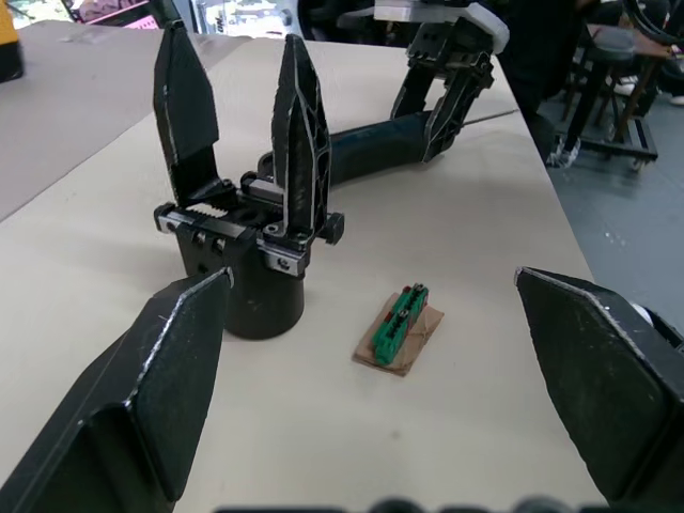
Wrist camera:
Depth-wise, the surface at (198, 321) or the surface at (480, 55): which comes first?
surface at (198, 321)
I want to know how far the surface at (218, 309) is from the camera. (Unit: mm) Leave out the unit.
91
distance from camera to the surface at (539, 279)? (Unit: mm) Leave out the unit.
90
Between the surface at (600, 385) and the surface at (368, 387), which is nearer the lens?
surface at (600, 385)
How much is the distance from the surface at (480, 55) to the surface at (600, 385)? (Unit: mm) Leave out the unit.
295
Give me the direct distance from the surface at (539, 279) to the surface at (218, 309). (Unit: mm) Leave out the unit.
69
